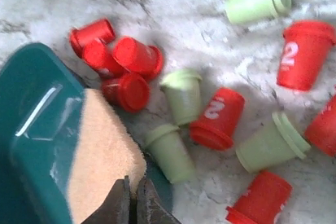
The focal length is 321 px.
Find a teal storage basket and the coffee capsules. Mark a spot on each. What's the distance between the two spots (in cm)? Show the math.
Teal storage basket: at (8, 155), depth ~ 39.0 cm
Coffee capsules: at (272, 142), depth ~ 21.4 cm
Difference across the image ~ 24.9 cm
Depth difference = 39.0 - 21.4 = 17.6 cm
Straight-line distance = sqrt(difference across the image**2 + depth difference**2) = sqrt(24.9**2 + 17.6**2) = 30.5 cm
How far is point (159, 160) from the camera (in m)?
0.259
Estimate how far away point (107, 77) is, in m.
0.320
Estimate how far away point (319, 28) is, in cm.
20.9
